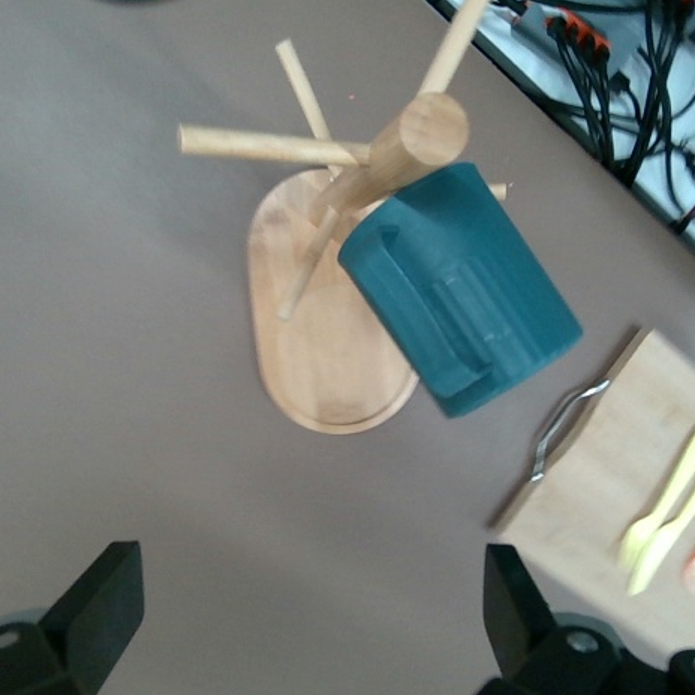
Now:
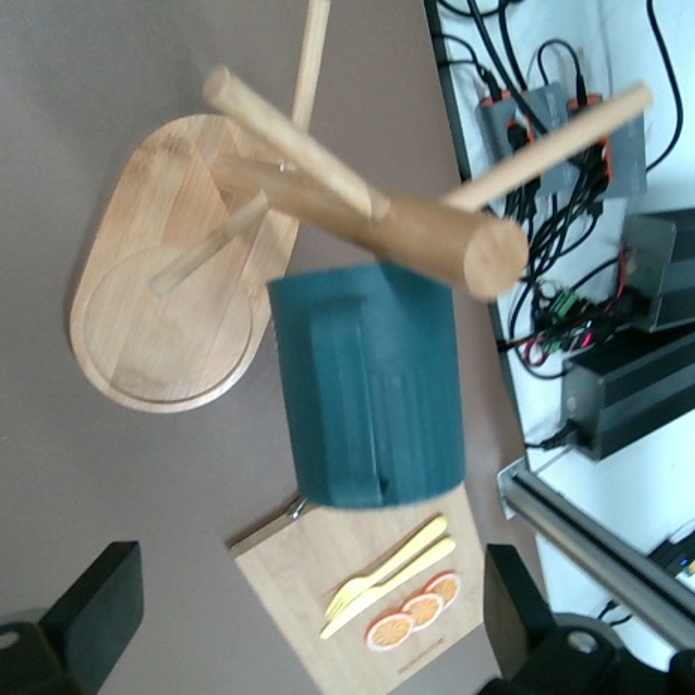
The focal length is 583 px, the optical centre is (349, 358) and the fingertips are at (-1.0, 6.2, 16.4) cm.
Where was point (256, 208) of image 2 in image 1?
[329, 221]
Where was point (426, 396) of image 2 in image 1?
[491, 279]
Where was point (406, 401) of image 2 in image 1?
[472, 289]
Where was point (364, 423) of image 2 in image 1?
[428, 321]
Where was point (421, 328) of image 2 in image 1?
[458, 225]
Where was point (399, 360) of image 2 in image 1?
[448, 260]
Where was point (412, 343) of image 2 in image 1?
[454, 241]
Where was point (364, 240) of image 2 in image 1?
[379, 187]
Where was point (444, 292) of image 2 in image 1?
[465, 186]
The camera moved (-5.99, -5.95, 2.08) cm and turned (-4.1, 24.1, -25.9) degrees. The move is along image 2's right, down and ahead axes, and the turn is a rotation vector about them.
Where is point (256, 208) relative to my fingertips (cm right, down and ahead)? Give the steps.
Match in image 1: (329, 221)
Lens distortion: small
Corrected for the turn = (329, 221) rotated by (4.1, -24.1, 25.9) degrees = (153, 110)
Disparity in x = 153 - 256 = -103 px
Pixels from centre = 153 - 349 = -196 px
Depth = (focal length * move right - pixels from centre * move ahead) / disparity = (583 * (-5.99) - (-196) * 2.08) / (-103) = (-3492.17 - (-407.68)) / (-103) = -3084.49 / (-103) = 29.9 cm
Right of the camera = (x - centre x) * depth / focal length = (256 - 349) * 29.9 / 583 = -4.8 cm
Down from the camera = (y - centre y) * depth / focal length = (208 - 358) * 29.9 / 583 = -7.7 cm
Offset = (right, down, depth) - fingertips = (-4.8, -7.7, 29.9) - (-1.0, 6.2, 16.4) = (-3.8, -13.9, 13.5) cm
Between the fingers? no
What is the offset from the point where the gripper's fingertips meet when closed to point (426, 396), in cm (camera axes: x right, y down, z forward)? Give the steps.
Match in image 1: (491, 279)
Lens distortion: small
Corrected for the turn = (491, 279) rotated by (4.1, -24.1, 25.9) degrees = (280, 254)
Disparity in x = 280 - 426 = -146 px
Pixels from centre = 280 - 349 = -69 px
Depth = (focal length * move right - pixels from centre * move ahead) / disparity = (583 * (-5.99) - (-69) * 2.08) / (-146) = (-3492.17 - (-143.52)) / (-146) = -3348.65 / (-146) = 22.9 cm
Right of the camera = (x - centre x) * depth / focal length = (426 - 349) * 22.9 / 583 = 3.0 cm
Down from the camera = (y - centre y) * depth / focal length = (396 - 358) * 22.9 / 583 = 1.5 cm
Offset = (right, down, depth) - fingertips = (3.0, 1.5, 22.9) - (-1.0, 6.2, 16.4) = (4.0, -4.7, 6.5) cm
Between the fingers? no
